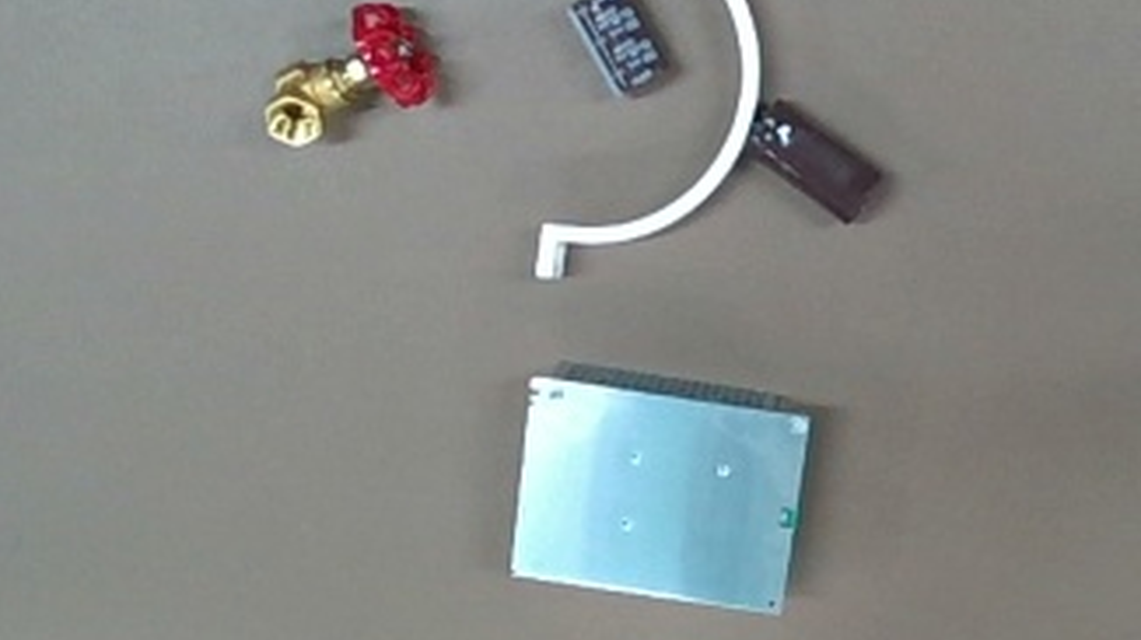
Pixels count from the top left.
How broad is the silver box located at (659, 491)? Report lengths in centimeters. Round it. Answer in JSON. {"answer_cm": 13}
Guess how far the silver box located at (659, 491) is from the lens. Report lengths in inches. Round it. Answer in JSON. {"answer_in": 25}
